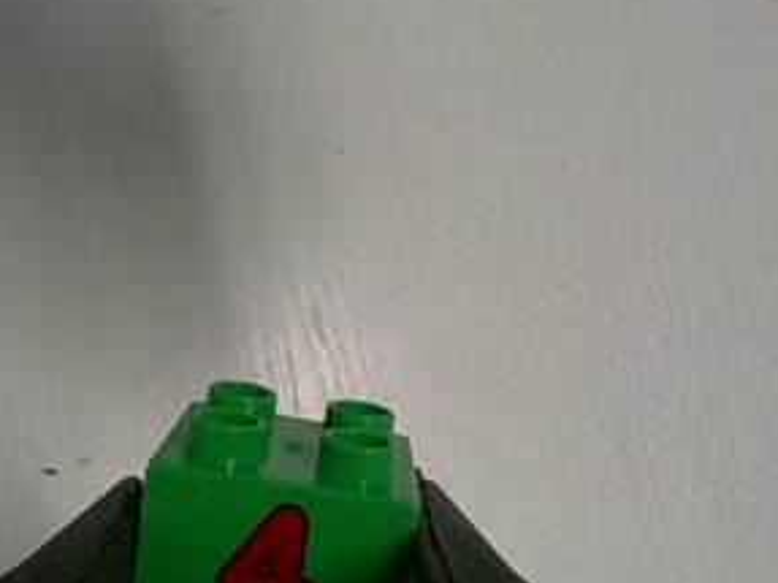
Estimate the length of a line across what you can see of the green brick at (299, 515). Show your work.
Real span ≈ 3.1 cm
Endpoints: (147, 492), (412, 533)
Span in the image = √((412 - 147)² + (533 - 492)²) = 268 px
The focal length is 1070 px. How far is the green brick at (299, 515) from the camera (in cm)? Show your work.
Distance from the camera = focal length × real span / span in the image = 1070 × 3.1 / 268 = 12.4 cm
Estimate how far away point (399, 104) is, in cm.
34.0
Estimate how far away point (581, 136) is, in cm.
35.4
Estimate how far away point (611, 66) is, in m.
0.362
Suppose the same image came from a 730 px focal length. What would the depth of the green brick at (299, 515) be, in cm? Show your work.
Distance from the camera = focal length × real span / span in the image = 730 × 3.1 / 268 = 8.4 cm
